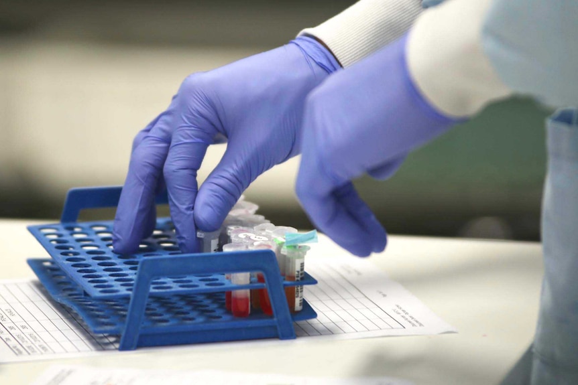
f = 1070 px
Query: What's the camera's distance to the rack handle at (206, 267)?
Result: 62.6cm
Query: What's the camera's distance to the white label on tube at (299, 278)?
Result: 65.3cm
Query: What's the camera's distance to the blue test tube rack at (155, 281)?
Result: 65.0cm
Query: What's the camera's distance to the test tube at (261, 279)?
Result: 65.5cm
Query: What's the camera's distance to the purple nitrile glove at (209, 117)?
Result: 73.6cm
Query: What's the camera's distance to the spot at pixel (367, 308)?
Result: 70.9cm
